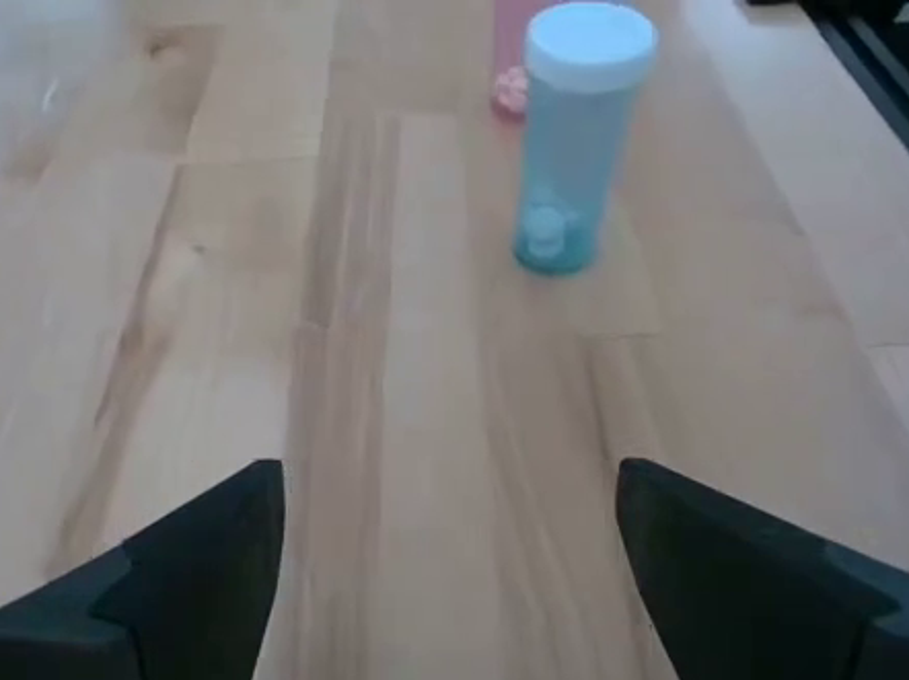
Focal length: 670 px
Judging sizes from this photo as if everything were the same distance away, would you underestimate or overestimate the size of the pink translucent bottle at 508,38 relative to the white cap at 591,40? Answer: Underestimate
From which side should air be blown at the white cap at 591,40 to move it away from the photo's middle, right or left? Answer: Left
